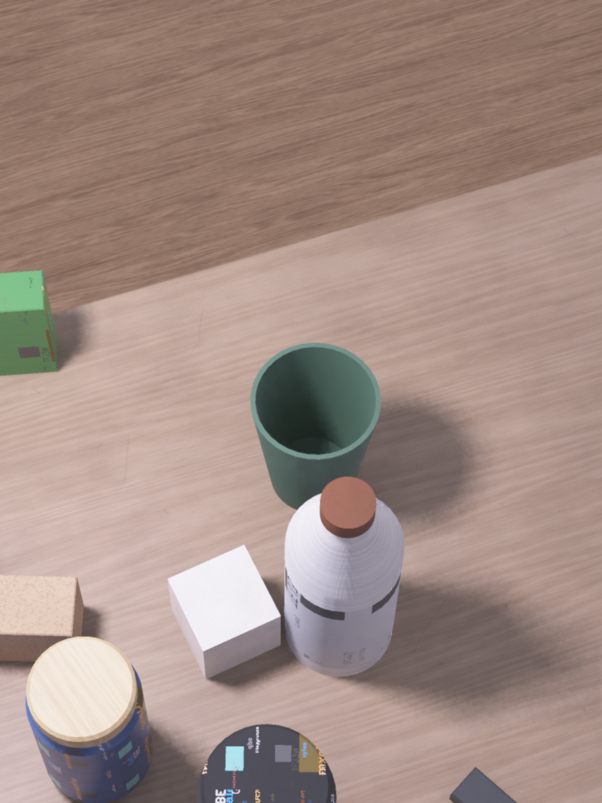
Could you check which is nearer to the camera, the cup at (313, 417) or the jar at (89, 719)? the jar
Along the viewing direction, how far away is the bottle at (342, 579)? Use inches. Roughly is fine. ~42 in
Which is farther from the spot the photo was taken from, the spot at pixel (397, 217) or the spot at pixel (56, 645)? the spot at pixel (397, 217)
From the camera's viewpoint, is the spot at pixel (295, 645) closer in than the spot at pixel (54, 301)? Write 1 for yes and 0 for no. 1
